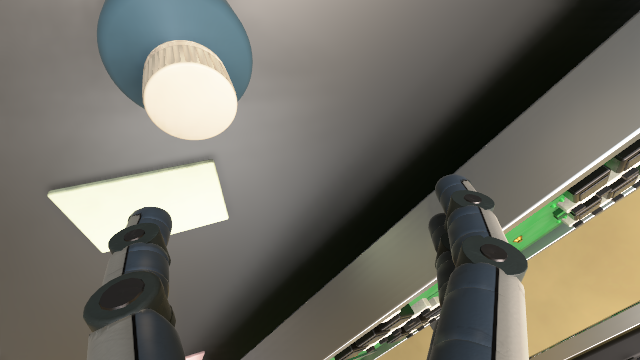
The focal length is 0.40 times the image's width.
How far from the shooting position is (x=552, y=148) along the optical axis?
0.946 ft

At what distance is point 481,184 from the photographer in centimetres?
32.6

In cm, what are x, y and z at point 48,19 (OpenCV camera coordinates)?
(-16.8, -9.9, 16.6)

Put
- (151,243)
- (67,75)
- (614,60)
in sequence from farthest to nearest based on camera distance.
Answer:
(614,60)
(67,75)
(151,243)

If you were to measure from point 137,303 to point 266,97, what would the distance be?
223 mm

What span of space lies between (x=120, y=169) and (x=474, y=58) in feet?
1.365

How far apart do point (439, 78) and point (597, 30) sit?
0.289 meters

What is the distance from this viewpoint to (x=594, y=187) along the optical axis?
0.316 metres

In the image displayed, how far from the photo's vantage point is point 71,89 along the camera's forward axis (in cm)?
19.5

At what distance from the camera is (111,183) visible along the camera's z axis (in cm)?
24.9

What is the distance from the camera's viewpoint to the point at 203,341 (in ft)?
2.005

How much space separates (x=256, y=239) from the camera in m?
0.419

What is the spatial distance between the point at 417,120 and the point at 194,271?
398mm

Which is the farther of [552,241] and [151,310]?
[552,241]

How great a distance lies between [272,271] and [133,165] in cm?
33.1

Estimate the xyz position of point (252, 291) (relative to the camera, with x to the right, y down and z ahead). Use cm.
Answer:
(-13.5, 22.3, 53.7)

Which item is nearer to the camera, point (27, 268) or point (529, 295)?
point (27, 268)

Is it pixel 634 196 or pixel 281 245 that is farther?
pixel 634 196

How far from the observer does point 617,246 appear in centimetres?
119.5

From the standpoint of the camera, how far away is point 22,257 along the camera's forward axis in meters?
0.274

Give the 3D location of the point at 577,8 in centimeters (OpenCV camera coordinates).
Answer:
(33.7, -22.4, 35.2)

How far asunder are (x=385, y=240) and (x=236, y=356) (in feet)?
2.210

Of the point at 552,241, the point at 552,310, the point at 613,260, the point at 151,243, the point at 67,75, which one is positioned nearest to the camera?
the point at 151,243
